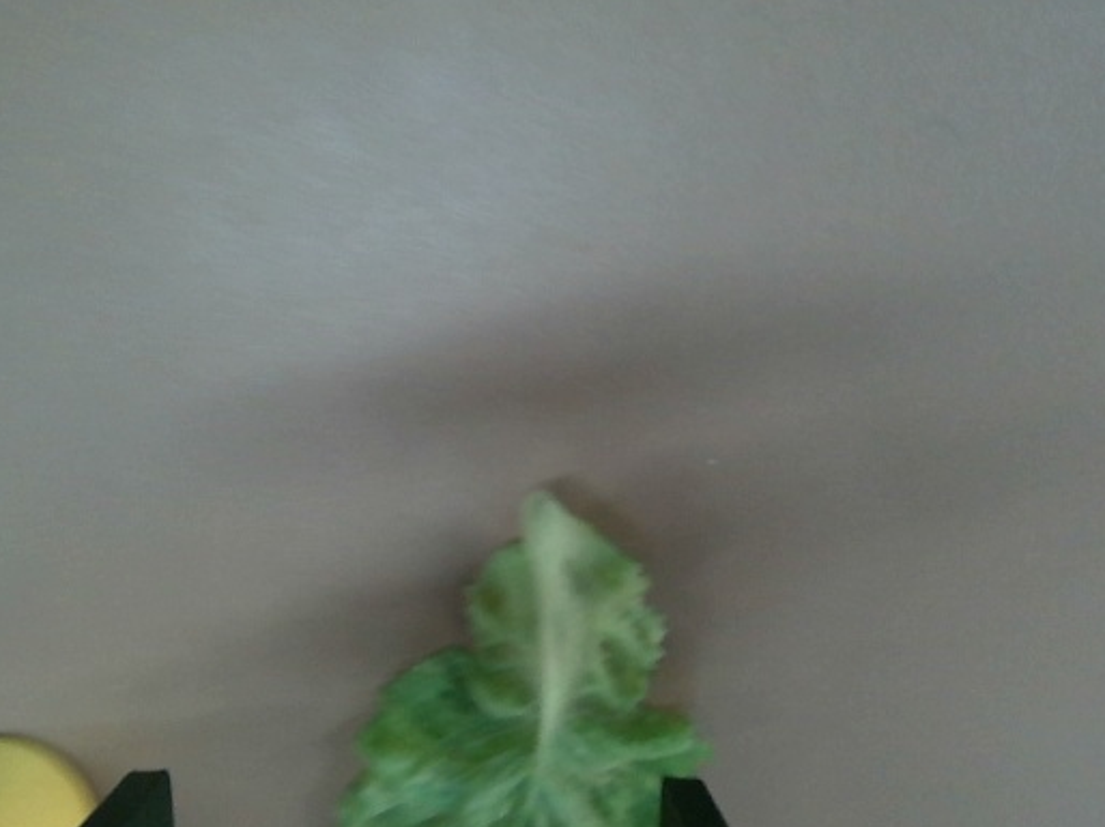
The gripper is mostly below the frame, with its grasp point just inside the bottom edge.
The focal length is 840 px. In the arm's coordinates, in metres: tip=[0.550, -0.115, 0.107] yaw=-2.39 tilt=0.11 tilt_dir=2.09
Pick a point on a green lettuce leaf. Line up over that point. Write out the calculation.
Green lettuce leaf: at (499, 813)
Going straight down, the gripper lands at: (450, 598)
Error right in the image ≈ 0.016 m
Error up in the image ≈ -0.071 m
Image right, in the arm's axes = (cos(yaw), sin(yaw)) = (cos(-2.39), sin(-2.39)) = (-0.731, -0.683)
Image up, in the arm's axes = (-sin(yaw), cos(yaw)) = (0.683, -0.731)
Move = error right * image right + error up * image up = 0.016 * (-0.731, -0.683) + (-0.071) * (0.683, -0.731) = (-0.060, 0.041) m
New position = tip + move = (0.550, -0.115) + (-0.060, 0.041) = (0.490, -0.074) m
Length of the move = sqrt((-0.060)^2 + 0.041^2) = 0.073 m
Lined up before moving (within 0.02 m)? 0.073 >= 0.02, so no
